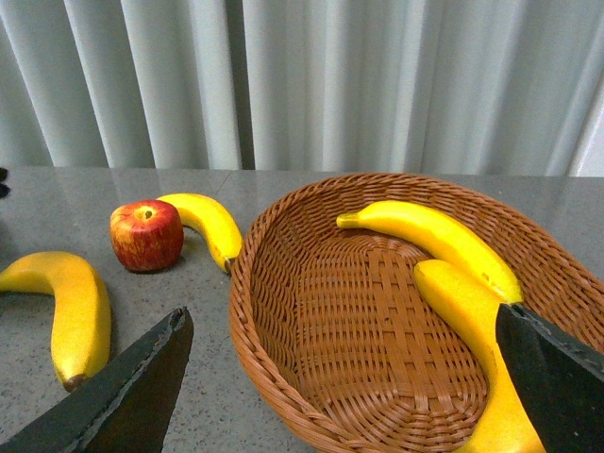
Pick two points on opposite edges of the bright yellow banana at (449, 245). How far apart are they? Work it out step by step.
Actual size ~ 15.5 cm
Edges: (364, 208), (513, 273)
Apparent size = sqrt((513 - 364)**2 + (273 - 208)**2) = 163 px
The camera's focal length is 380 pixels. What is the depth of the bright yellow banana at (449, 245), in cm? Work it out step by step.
Distance = focal length * actual size / apparent size = 380 * 15.5 / 163 = 36.1 cm
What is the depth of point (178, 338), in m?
0.089
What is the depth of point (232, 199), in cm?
53.5
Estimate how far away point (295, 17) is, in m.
0.549
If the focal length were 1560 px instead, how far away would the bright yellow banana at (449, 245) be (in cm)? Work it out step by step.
Distance = focal length * actual size / apparent size = 1560 * 15.5 / 163 = 148.3 cm
